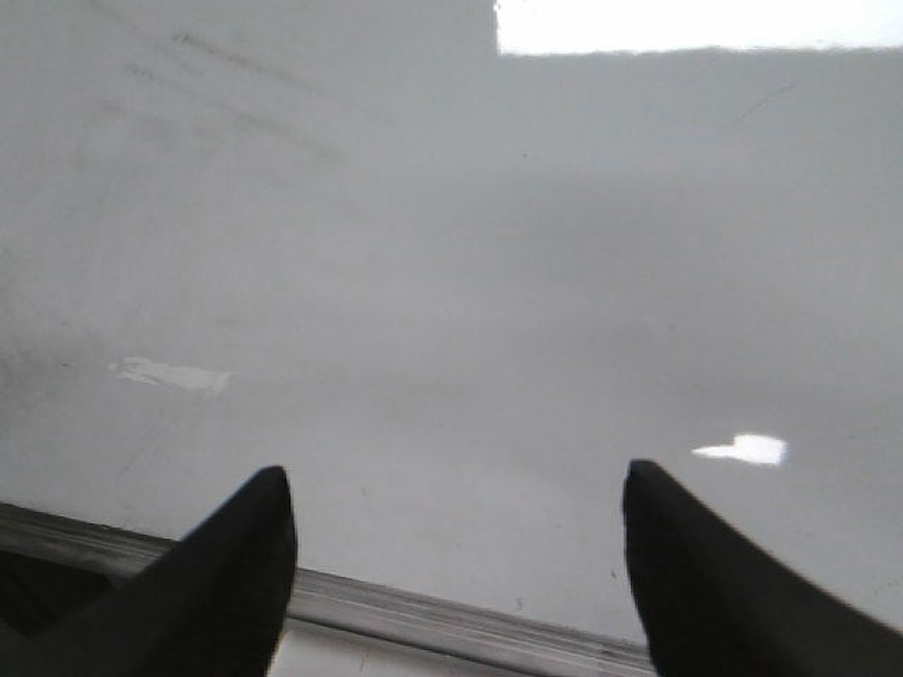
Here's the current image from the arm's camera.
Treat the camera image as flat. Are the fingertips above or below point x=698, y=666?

Above.

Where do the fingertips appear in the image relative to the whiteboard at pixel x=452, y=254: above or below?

Below.

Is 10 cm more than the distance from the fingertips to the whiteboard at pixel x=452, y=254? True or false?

False.

